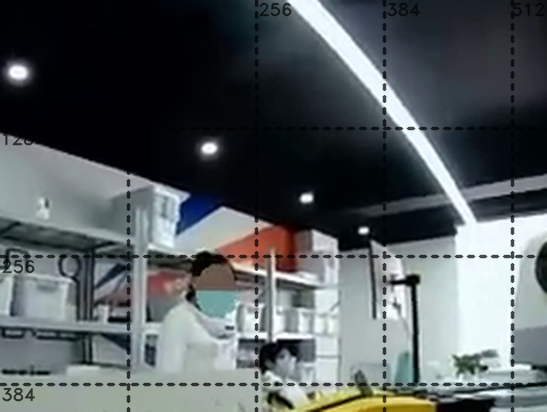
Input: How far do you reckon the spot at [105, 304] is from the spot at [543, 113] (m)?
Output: Best guess: 3.97 m.
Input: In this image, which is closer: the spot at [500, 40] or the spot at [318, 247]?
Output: Should be the spot at [500, 40].
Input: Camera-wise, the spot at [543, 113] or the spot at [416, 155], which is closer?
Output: The nearer one is the spot at [543, 113].
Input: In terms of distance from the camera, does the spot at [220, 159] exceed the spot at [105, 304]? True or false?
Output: True
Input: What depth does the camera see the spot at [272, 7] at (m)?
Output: Somewhere near 2.45 m.
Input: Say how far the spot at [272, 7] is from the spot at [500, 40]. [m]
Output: That's roughly 1.55 m.
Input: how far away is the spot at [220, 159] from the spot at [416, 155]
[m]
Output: Approximately 1.99 m.
